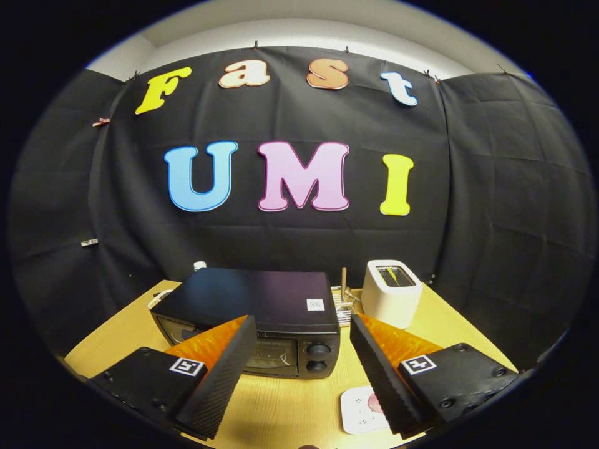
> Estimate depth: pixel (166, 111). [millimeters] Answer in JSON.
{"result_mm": 689}
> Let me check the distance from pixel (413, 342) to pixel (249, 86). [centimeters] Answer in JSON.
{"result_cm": 109}
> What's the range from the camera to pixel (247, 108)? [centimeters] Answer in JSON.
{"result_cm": 75}
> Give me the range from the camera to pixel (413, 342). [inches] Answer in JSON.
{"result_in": 3}
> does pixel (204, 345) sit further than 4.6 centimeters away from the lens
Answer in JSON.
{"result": true}
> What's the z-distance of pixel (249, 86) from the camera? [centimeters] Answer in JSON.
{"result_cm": 73}
